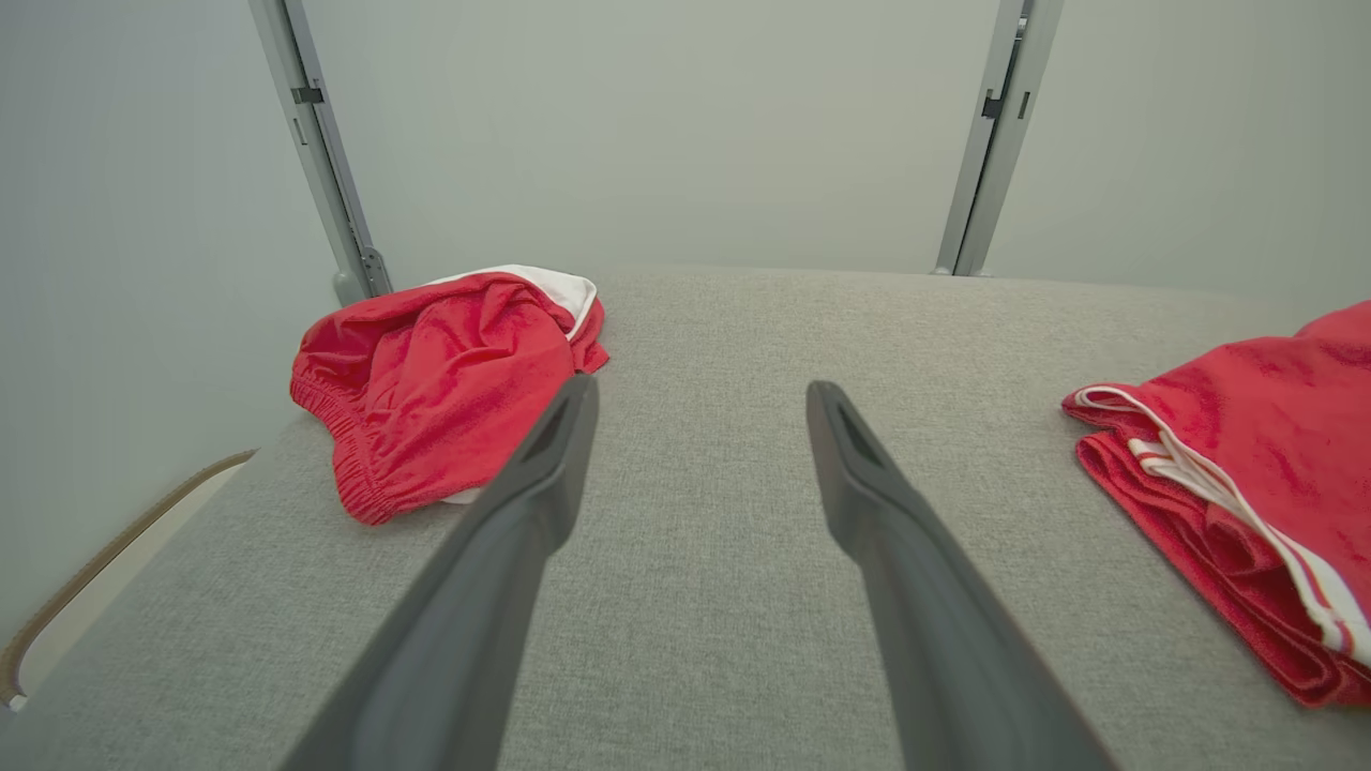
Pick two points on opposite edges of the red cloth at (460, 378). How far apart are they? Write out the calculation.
Physical size ≈ 17.7 cm
Edges: (328, 428), (601, 326)
Size in the image = √((601 - 328)² + (428 - 326)²) = 291 px
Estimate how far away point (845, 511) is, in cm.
8.3
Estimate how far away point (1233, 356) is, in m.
0.265
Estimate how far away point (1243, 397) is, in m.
0.242
